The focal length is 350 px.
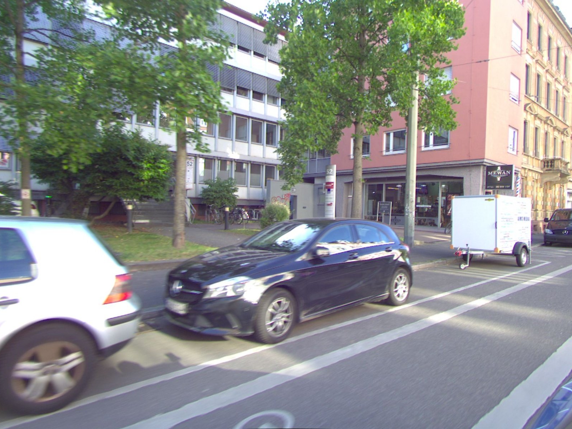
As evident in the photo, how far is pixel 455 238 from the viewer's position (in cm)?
1080

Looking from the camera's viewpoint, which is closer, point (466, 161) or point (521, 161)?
point (466, 161)

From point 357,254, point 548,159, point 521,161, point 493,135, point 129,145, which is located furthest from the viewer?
point 548,159

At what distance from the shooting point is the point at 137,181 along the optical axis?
14301 millimetres

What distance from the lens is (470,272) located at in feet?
29.9

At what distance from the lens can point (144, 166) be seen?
14.4 m

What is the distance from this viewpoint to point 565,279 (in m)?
8.32

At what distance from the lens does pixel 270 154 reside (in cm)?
2886

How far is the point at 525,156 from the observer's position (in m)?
23.0

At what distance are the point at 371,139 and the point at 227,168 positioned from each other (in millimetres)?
10877

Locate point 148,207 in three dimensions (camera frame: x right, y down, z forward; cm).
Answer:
(-724, -33, 1866)

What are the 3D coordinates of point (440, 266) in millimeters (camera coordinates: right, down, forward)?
(4431, 1429, 10190)

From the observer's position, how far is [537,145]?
80.4 feet

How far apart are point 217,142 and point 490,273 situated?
67.2 ft

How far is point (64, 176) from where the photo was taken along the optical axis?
14.6m

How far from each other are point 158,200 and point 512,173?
56.7 ft

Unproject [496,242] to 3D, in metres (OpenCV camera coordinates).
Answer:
(5.89, 0.76, 9.94)

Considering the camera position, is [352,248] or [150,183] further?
[150,183]

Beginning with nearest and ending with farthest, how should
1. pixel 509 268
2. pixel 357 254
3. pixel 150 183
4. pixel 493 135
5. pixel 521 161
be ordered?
pixel 357 254, pixel 509 268, pixel 150 183, pixel 493 135, pixel 521 161

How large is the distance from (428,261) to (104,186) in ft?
40.4

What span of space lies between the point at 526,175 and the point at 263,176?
1865cm

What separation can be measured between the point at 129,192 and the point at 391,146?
1612cm

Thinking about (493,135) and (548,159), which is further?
(548,159)
